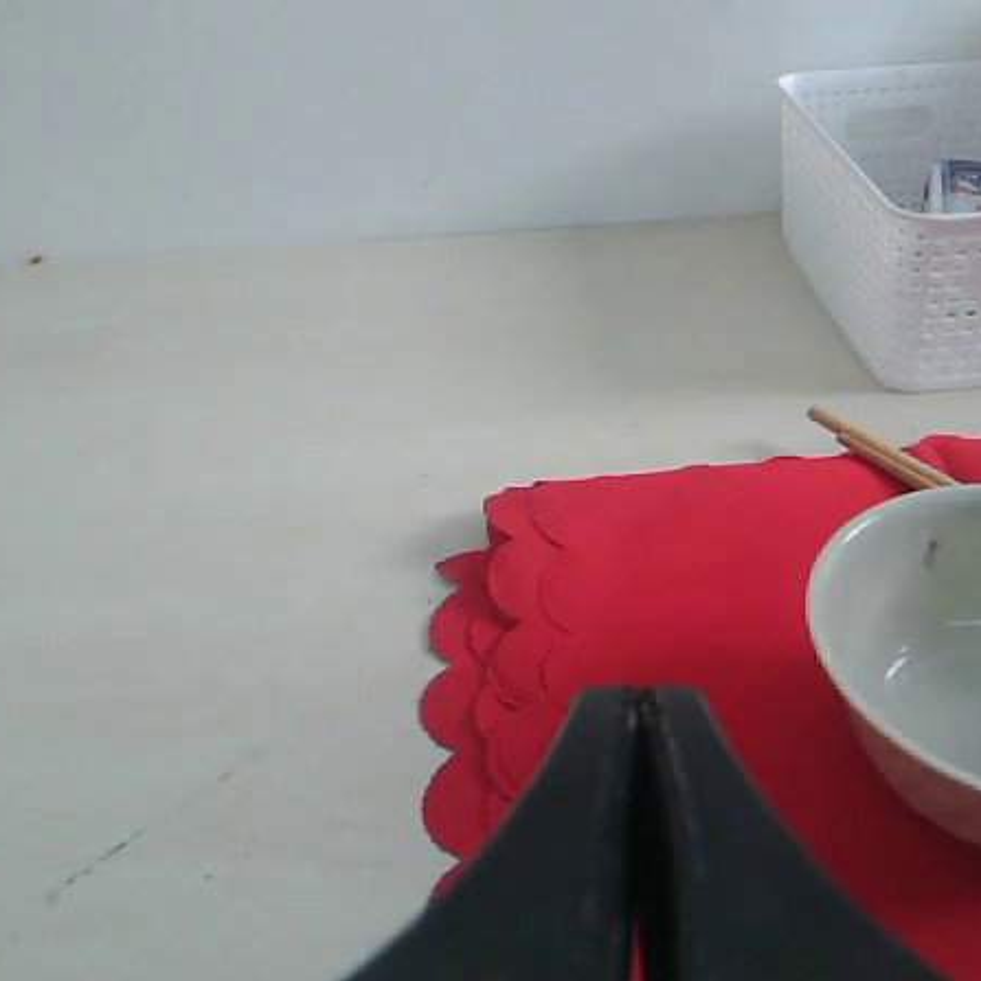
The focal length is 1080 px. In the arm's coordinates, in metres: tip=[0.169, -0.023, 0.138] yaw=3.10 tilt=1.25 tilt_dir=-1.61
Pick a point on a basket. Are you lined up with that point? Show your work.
Basket: at (905, 279)
Spot straight below the gripper: below the image
Offset right in the image ~ 0.113 m
Offset up in the image ~ 0.343 m
Image right, in the arm's axes = (cos(yaw), sin(yaw)) = (cos(3.10), sin(3.10)) = (-0.999, 0.042)
Image up, in the arm's axes = (-sin(yaw), cos(yaw)) = (-0.042, -0.999)
Move = offset right * image right + offset up * image up = 0.113 * (-0.999, 0.042) + 0.343 * (-0.042, -0.999) = (-0.127, -0.338) m
Target = tip + move = (0.169, -0.023) + (-0.127, -0.338) = (0.042, -0.361) m
Length of the move = sqrt((-0.127)**2 + (-0.338)**2) = 0.361 m
Lined up (within 0.02 m)? 0.361 >= 0.02, so no
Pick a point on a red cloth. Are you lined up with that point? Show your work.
Red cloth: at (666, 576)
Spot straight below the gripper: below the image
Offset right in the image ~ 0.006 m
Offset up in the image ~ 0.207 m
Image right, in the arm's axes = (cos(yaw), sin(yaw)) = (cos(3.10), sin(3.10)) = (-0.999, 0.042)
Image up, in the arm's axes = (-sin(yaw), cos(yaw)) = (-0.042, -0.999)
Move = offset right * image right + offset up * image up = 0.006 * (-0.999, 0.042) + 0.207 * (-0.042, -0.999) = (-0.015, -0.207) m
Target = tip + move = (0.169, -0.023) + (-0.015, -0.207) = (0.154, -0.230) m
Length of the move = sqrt((-0.015)**2 + (-0.207)**2) = 0.208 m
Lined up (within 0.02 m)? 0.208 >= 0.02, so no
